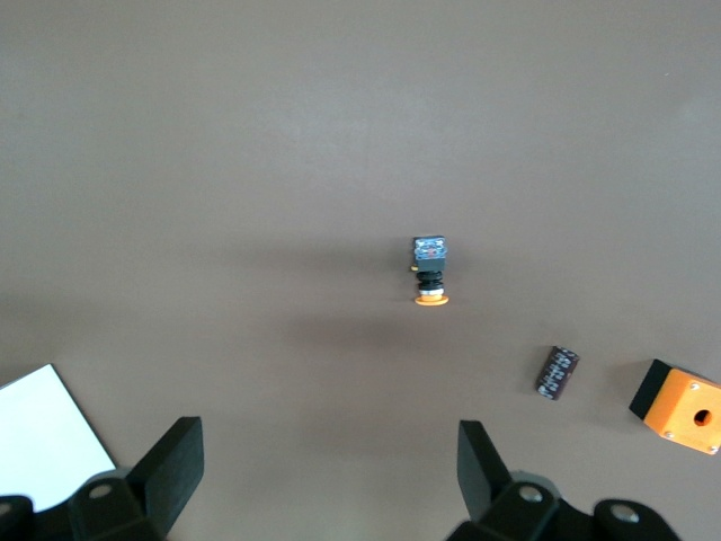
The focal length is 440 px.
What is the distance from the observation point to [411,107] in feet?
1.62

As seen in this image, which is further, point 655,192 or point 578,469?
point 578,469

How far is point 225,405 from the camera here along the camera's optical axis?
57.0cm

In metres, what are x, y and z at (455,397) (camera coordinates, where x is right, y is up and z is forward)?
(0.120, -0.163, 0.567)

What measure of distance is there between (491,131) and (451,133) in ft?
0.15

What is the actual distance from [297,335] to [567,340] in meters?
0.34

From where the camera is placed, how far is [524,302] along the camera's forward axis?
0.54 meters

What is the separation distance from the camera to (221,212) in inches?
20.43

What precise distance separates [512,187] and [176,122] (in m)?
0.40

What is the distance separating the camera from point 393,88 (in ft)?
1.60

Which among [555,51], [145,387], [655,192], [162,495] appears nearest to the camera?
[162,495]

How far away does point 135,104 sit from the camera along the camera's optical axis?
494mm

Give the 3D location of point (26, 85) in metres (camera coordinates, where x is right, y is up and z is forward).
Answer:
(-0.382, 0.212, 0.490)

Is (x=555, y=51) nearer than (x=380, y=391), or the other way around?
(x=555, y=51)

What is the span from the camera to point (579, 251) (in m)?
0.53

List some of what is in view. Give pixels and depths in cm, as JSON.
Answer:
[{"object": "orange box", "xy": [682, 408], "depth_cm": 50.0}]

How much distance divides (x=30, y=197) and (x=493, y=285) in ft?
1.86

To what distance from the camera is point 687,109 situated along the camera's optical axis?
1.618 ft
